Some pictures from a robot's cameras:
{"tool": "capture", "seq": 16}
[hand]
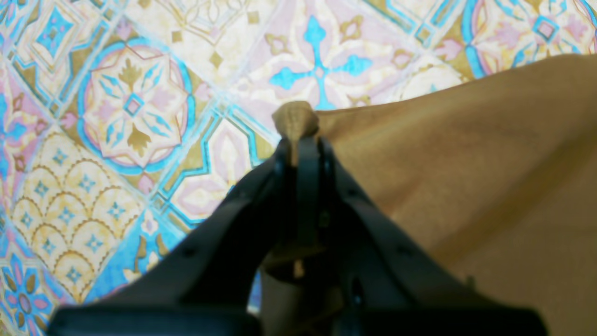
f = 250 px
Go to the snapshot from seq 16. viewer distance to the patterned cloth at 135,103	16.5cm
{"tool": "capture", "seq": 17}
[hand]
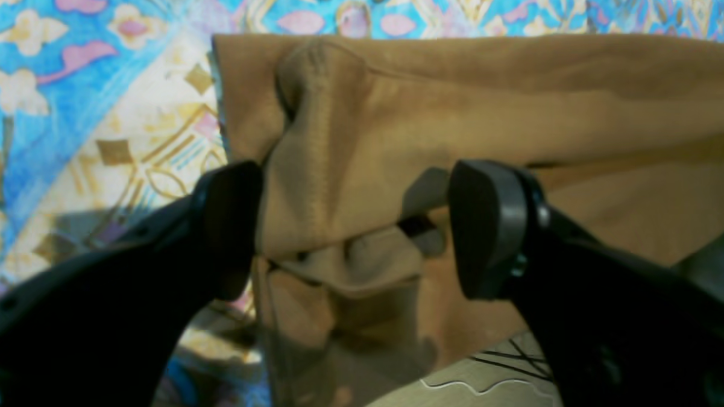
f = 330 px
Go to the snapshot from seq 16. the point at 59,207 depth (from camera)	17.6cm
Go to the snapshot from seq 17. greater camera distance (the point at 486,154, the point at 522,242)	the point at 486,154
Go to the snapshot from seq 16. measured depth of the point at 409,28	14.1cm
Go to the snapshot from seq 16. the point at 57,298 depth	17.8cm
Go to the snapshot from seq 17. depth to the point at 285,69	9.9cm
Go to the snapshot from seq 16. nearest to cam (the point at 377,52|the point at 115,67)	the point at 377,52
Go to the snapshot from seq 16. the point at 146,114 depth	16.4cm
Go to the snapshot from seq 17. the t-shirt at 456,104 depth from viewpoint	12.3cm
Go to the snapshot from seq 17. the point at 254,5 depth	10.9cm
